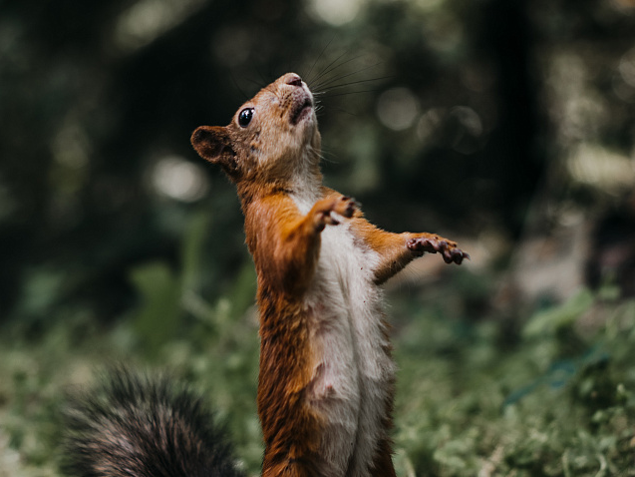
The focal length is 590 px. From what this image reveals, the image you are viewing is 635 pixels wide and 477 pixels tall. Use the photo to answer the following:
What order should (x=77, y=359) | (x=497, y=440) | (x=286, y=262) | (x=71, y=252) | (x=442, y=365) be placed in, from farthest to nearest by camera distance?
1. (x=71, y=252)
2. (x=77, y=359)
3. (x=442, y=365)
4. (x=497, y=440)
5. (x=286, y=262)

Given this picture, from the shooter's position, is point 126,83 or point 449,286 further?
point 126,83

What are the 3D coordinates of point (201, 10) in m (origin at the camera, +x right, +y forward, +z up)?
(-1.14, 5.78, 2.25)

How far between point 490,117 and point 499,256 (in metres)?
1.37

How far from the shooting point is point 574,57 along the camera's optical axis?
5318 millimetres

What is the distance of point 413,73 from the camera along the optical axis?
545cm

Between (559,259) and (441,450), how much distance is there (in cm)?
256

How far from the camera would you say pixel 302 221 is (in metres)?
1.29

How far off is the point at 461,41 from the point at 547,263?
2.22 metres

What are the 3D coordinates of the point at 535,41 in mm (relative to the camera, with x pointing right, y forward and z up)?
(1958, 5252, 1766)

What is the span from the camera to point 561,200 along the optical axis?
4.58 m

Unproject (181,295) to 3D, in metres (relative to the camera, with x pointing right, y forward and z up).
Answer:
(-0.89, 3.84, -0.38)

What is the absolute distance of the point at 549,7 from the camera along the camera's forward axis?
4.92 meters

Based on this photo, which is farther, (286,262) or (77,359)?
(77,359)

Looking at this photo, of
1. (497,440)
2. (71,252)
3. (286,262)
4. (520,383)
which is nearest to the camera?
(286,262)

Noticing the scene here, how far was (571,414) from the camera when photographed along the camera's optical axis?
229 centimetres

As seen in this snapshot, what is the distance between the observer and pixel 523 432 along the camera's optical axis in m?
2.27

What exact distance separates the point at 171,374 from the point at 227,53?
4.19 meters

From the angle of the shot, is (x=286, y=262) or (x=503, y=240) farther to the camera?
(x=503, y=240)

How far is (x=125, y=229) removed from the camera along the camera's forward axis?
19.3 ft

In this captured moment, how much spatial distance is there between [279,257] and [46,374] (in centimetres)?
287

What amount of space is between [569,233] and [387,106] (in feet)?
7.36

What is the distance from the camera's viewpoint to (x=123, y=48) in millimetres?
6010
